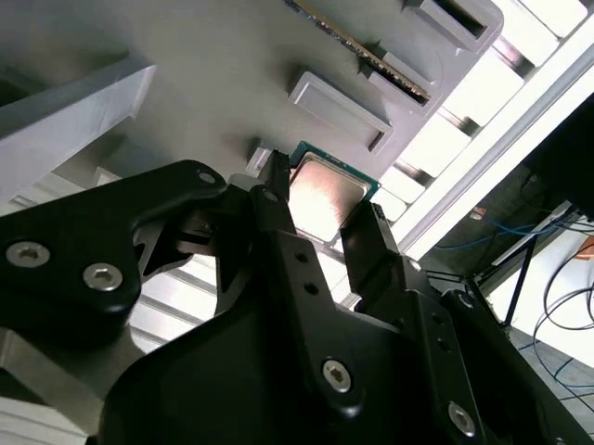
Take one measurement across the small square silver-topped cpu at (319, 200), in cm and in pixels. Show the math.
Physical span ≈ 3.1 cm
Opposite edges: (303, 230), (338, 168)
Apparent span = √((338 - 303)² + (230 - 168)²) = 71 px
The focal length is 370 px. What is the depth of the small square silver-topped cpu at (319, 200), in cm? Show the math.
Distance from the camera = focal length · physical span / apparent span = 370 · 3.1 / 71 = 16.2 cm
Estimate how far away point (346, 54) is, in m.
0.188
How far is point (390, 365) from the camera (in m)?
0.079
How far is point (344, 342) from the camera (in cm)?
7.1
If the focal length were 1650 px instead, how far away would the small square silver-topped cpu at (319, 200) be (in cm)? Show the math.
Distance from the camera = focal length · physical span / apparent span = 1650 · 3.1 / 71 = 72.0 cm
